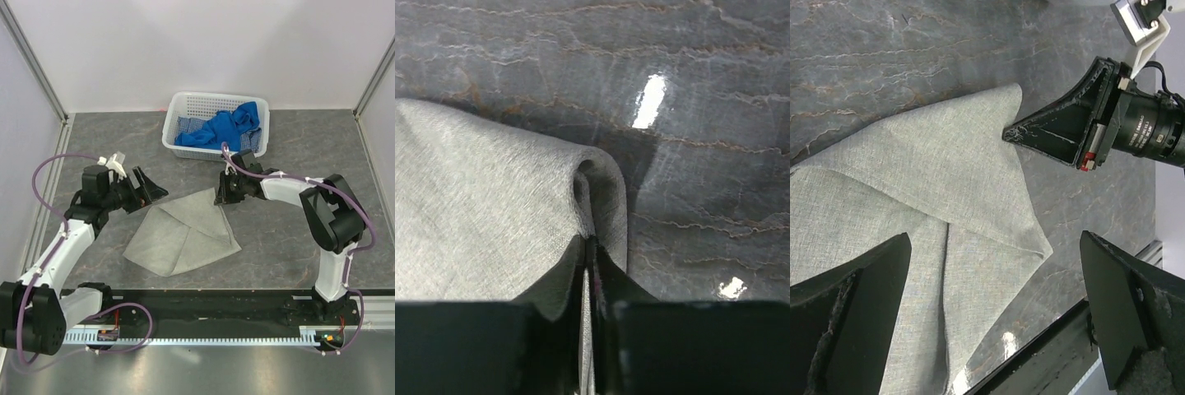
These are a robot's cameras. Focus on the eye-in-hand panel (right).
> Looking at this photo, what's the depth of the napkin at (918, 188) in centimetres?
28.4 centimetres.
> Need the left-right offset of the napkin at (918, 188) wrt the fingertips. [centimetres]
6.8 centimetres left.
